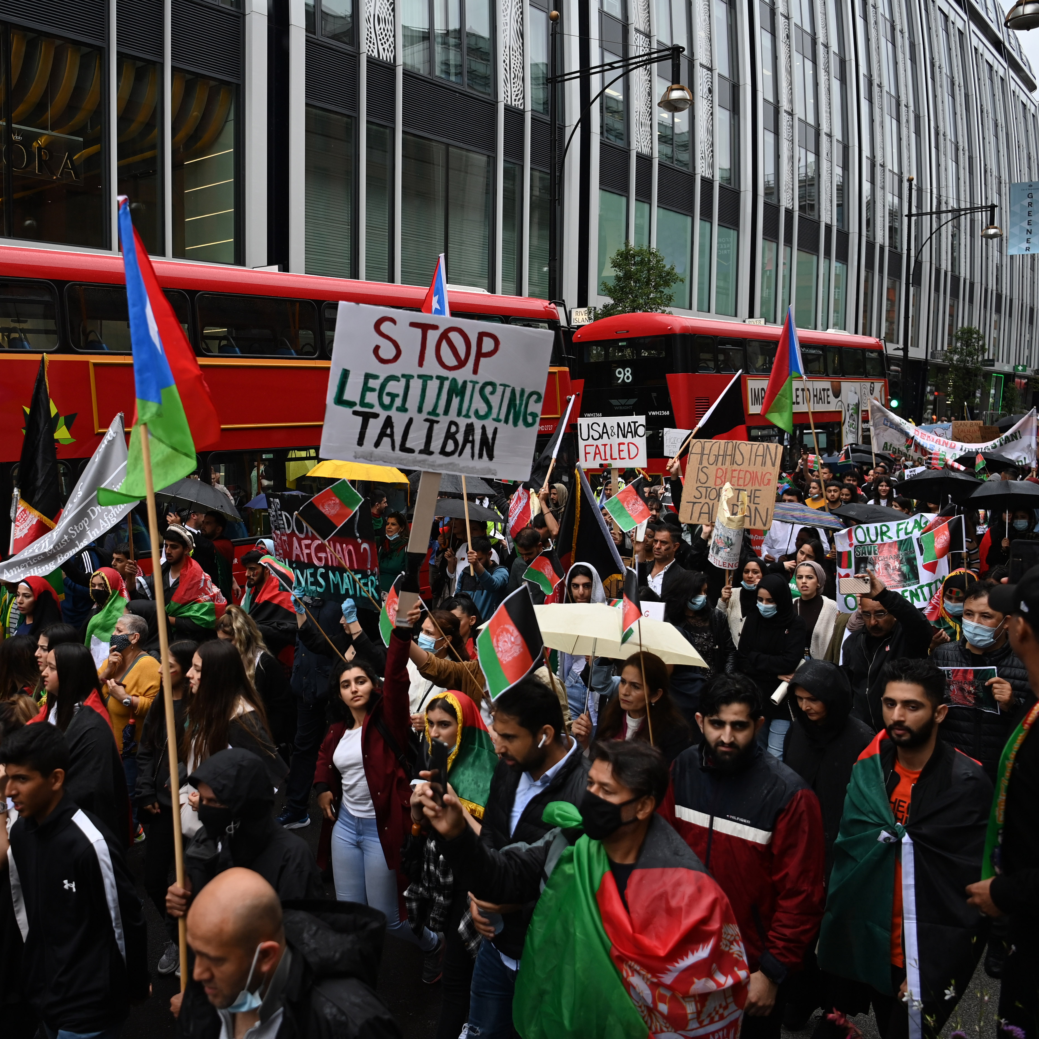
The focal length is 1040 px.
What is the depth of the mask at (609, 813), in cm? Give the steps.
Endpoints: (581, 801), (636, 801)
Physical size ~ 12.6 cm
Size in the image = 636 - 581 = 55 px
Depth = focal length * physical size / size in the image = 1040 * 12.6 / 55 = 238.3 cm
